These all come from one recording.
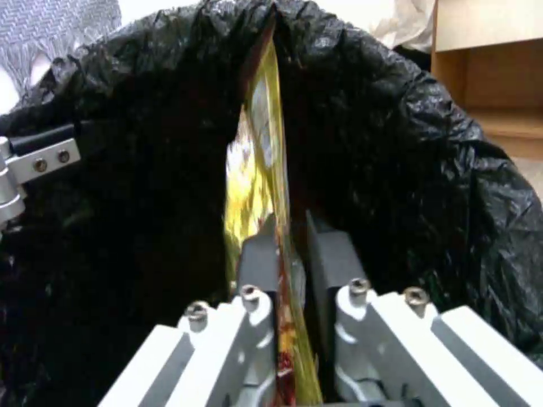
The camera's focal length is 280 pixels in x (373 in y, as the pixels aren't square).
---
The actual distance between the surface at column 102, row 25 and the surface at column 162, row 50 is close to 36.5 centimetres.
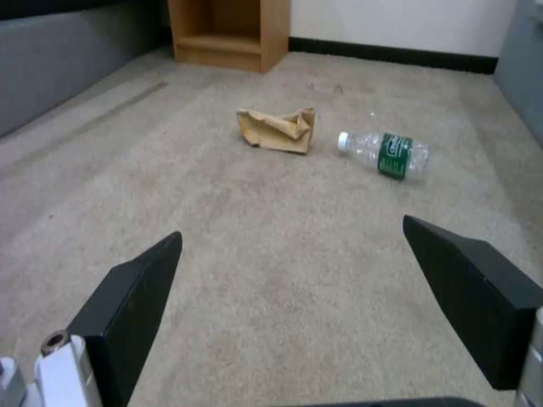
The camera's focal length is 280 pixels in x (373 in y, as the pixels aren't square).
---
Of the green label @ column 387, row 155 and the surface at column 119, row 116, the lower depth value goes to the green label @ column 387, row 155.
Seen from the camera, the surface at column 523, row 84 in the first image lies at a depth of 106.4 centimetres.
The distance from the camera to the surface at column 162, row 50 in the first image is 16.0 centimetres.
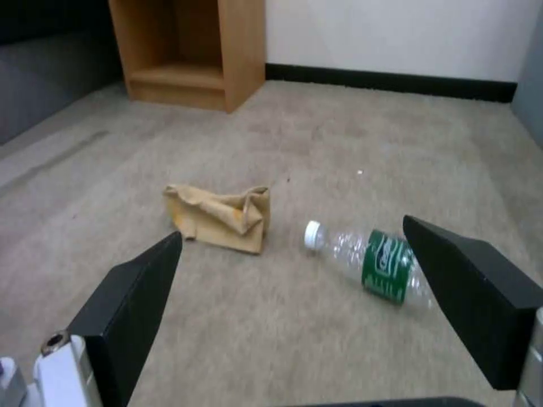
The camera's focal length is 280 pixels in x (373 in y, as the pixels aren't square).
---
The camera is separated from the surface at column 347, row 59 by 98.5 centimetres.
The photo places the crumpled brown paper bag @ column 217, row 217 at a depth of 43.1 centimetres.
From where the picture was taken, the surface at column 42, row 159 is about 66.7 centimetres away.
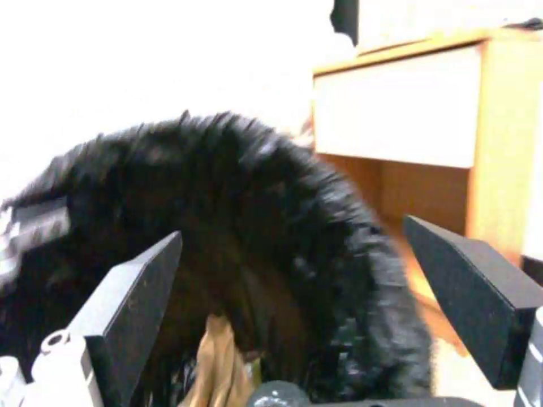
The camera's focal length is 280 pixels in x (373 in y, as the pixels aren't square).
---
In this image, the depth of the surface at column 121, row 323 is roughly 7.7 centimetres.
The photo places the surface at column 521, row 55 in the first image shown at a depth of 105.1 centimetres.
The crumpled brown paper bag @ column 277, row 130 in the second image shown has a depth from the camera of 63.1 centimetres.
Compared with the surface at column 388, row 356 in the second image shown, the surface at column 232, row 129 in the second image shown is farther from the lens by 40.3 centimetres.
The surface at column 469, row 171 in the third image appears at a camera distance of 58.8 centimetres.
